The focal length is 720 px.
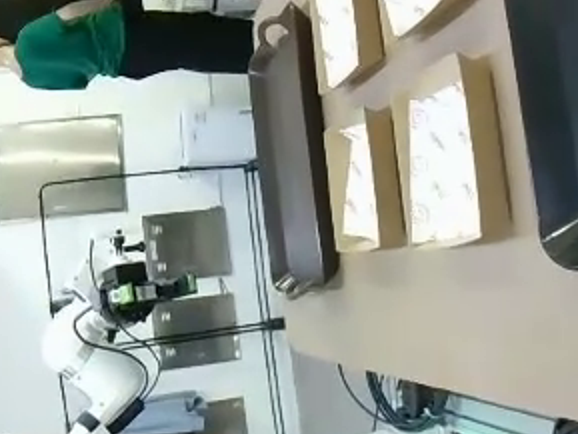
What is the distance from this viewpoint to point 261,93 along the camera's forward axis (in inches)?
46.47

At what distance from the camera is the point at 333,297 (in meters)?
0.964

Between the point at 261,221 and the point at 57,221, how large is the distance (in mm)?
1197

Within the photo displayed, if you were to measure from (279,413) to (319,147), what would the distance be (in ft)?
11.623

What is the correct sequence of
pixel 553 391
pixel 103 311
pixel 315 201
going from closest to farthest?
1. pixel 553 391
2. pixel 315 201
3. pixel 103 311

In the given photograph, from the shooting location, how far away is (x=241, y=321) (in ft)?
13.892

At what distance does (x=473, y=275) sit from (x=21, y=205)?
147.29 inches

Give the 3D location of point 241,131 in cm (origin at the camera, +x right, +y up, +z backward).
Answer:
(-28.8, 51.0, -427.4)

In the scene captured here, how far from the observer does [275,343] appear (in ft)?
14.031

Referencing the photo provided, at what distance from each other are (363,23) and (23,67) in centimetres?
230.6

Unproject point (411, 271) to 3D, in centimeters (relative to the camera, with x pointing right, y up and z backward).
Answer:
(12.2, -5.4, -72.0)

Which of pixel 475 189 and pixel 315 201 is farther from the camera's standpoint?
pixel 315 201

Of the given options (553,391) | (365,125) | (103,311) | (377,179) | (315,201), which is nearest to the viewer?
(553,391)

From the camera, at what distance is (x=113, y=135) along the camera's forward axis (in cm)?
411.2

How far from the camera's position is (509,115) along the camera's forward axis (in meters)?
0.523

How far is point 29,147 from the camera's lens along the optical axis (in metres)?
3.980

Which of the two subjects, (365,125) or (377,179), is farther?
(365,125)

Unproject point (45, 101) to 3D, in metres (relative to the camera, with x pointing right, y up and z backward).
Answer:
(-1.416, 0.687, -4.026)

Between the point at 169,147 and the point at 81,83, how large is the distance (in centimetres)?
130.6

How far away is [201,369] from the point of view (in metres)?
4.150

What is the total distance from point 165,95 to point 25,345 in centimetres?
164.0

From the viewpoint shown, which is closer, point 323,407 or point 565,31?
point 565,31

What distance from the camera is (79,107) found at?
13.376 ft
